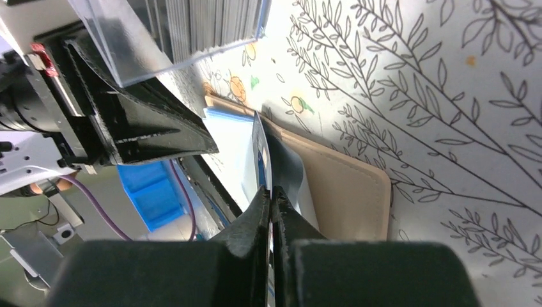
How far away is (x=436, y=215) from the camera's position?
0.088m

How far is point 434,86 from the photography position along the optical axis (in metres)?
0.071

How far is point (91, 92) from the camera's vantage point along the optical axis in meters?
0.186

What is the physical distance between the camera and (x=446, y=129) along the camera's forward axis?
73 millimetres

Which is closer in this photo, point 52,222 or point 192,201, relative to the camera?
point 192,201

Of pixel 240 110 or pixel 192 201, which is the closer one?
pixel 240 110

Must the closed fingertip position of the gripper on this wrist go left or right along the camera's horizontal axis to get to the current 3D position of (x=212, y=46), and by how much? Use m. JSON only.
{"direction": "left", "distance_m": 0.021}

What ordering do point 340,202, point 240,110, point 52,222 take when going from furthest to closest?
point 52,222 > point 240,110 > point 340,202

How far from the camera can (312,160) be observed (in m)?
0.132

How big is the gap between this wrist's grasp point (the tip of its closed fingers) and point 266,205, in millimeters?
38

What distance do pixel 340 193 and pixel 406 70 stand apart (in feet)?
0.206

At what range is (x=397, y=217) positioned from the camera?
10.3 centimetres

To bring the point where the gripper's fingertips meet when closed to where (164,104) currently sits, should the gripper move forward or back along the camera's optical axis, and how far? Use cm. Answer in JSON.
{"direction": "forward", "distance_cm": 6.1}

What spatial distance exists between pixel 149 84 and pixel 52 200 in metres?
0.807

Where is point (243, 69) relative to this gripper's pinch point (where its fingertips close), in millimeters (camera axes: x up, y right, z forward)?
(66, -16, 3)

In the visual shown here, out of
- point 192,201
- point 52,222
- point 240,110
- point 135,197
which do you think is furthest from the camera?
point 52,222

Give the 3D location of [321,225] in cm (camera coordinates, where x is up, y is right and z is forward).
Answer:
(-3.7, 2.6, 15.0)

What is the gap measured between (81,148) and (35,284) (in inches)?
26.49

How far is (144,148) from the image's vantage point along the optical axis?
0.764 feet

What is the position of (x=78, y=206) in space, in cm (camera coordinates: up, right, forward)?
(-17.9, -69.6, 97.7)

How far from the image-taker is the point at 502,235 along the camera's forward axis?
0.239 ft

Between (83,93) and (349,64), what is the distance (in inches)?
7.09

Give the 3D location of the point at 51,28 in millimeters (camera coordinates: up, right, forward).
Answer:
(80, -139, 171)

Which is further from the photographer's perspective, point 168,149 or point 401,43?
point 168,149

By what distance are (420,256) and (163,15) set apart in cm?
9.2

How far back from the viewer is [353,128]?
0.102 m
